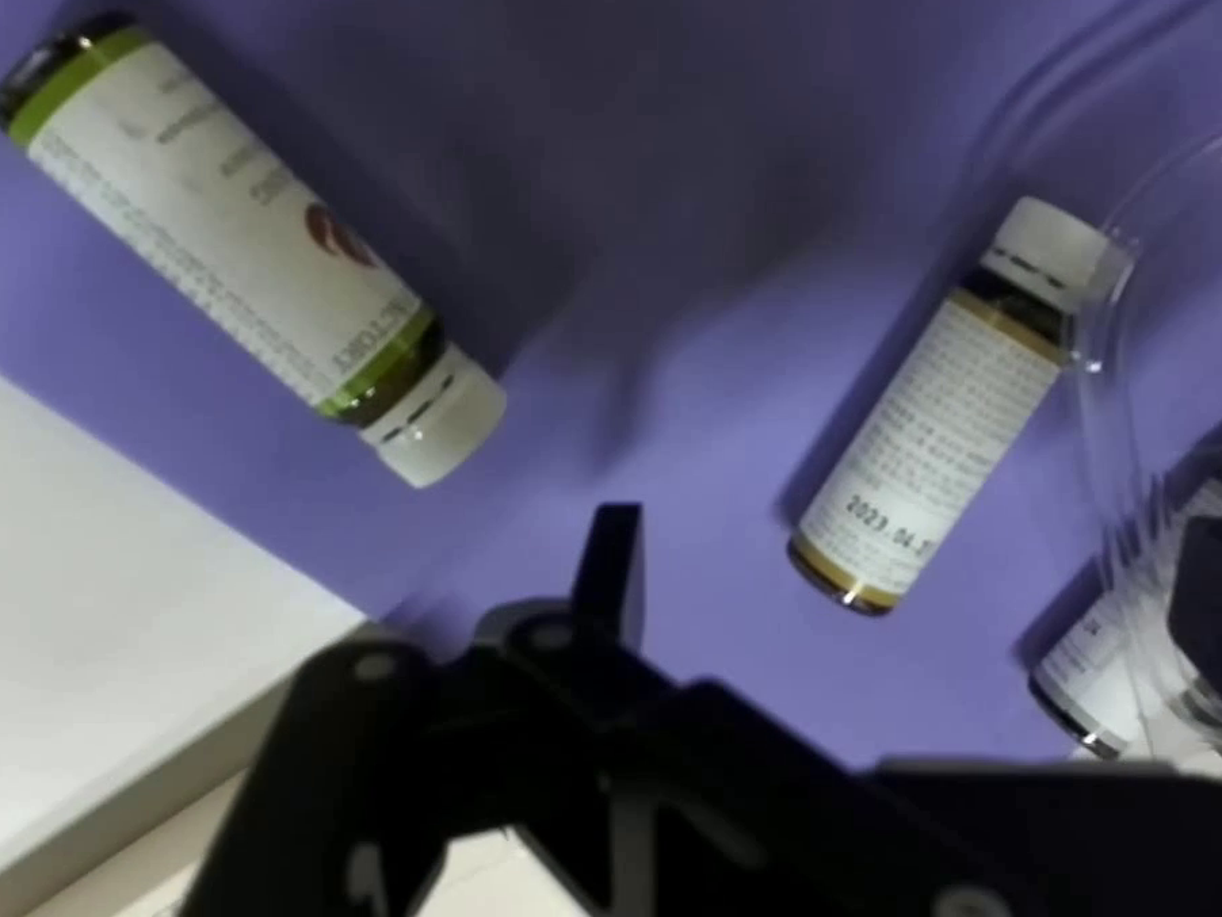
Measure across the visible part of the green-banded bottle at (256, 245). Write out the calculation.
True size ~ 2.4 cm
Edges: (201, 309), (308, 187)
Size in the image = sqrt((308 - 201)**2 + (309 - 187)**2) = 162 px
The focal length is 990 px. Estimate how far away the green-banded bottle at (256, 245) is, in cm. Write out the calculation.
Depth = focal length * true size / size in the image = 990 * 2.4 / 162 = 14.7 cm
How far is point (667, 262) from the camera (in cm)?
17.7
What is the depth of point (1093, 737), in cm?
20.8
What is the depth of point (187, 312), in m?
0.166
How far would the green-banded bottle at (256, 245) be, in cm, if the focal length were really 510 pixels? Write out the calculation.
Depth = focal length * true size / size in the image = 510 * 2.4 / 162 = 7.6 cm
